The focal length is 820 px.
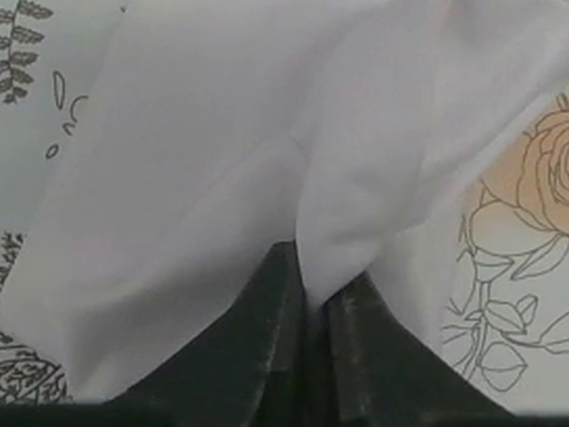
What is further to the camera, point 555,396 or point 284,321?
point 555,396

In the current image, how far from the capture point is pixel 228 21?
0.152 meters

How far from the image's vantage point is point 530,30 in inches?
5.81

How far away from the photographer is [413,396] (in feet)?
0.270

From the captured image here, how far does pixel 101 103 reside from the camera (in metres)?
0.155

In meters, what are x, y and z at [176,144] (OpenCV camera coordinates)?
(-0.020, -0.013, 0.155)

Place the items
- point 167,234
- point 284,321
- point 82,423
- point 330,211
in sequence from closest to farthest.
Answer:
point 82,423 → point 284,321 → point 330,211 → point 167,234

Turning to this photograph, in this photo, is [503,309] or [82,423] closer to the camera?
[82,423]

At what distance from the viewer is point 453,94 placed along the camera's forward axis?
5.85 inches

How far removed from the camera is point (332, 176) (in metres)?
0.136

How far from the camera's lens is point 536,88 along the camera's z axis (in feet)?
0.494

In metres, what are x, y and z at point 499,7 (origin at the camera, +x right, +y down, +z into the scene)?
(0.039, -0.038, 0.146)

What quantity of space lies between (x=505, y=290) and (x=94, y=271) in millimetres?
79

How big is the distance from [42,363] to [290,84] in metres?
0.072

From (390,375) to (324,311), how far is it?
38 millimetres

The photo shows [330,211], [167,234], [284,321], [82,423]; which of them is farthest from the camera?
[167,234]

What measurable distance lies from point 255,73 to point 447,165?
40 millimetres

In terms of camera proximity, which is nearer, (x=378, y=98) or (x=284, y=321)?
(x=284, y=321)

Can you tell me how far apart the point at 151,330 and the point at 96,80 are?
4.8cm

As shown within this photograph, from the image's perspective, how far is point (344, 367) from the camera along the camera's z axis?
0.309 ft

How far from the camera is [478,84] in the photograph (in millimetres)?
149

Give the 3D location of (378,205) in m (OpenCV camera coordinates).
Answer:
(0.016, -0.001, 0.136)

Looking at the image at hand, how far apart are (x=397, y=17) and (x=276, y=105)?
0.027m
